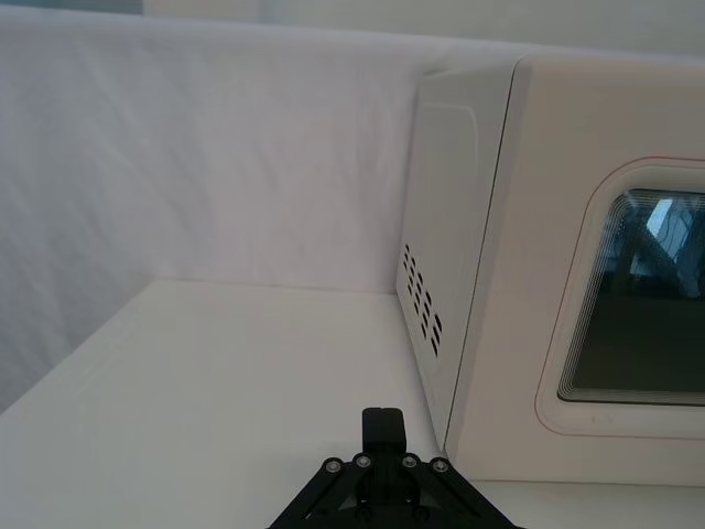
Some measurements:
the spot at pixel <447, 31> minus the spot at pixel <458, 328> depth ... 29.4 cm
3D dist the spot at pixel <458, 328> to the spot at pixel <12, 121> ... 52.0 cm
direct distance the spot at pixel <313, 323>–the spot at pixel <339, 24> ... 36.7 cm
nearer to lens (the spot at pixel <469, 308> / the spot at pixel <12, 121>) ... the spot at pixel <469, 308>
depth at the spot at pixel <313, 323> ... 46.1 cm
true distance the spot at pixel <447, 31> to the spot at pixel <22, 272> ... 60.6 cm
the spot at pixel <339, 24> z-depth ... 53.6 cm
